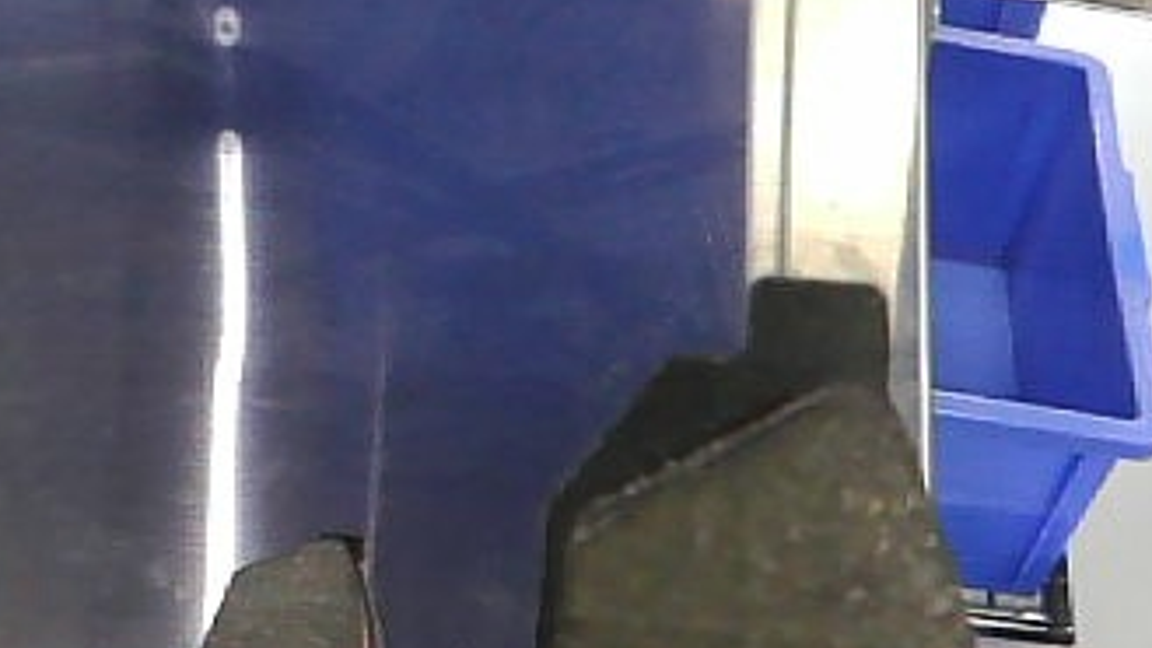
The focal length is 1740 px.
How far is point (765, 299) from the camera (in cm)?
14.5
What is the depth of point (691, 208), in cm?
43.8
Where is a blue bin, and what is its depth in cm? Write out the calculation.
Location: (1045, 345)
Edge pixels: (1040, 48), (1053, 570)
Apparent size = sqrt((1053 - 1040)**2 + (570 - 48)**2) = 522 px
Physical size ~ 35.9 cm
Depth = focal length * physical size / apparent size = 1740 * 35.9 / 522 = 119.7 cm
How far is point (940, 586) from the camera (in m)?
0.127
